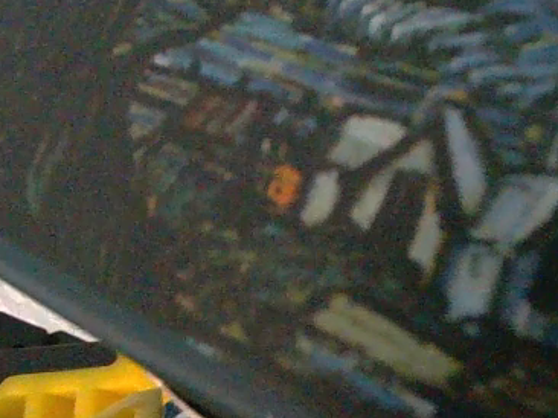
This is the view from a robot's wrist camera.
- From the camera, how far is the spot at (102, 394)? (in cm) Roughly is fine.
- 13 cm.
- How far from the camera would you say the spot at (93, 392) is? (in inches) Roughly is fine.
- 5 in.
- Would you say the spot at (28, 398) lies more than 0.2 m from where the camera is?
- No.
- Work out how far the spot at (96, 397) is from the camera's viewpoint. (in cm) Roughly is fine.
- 13 cm.
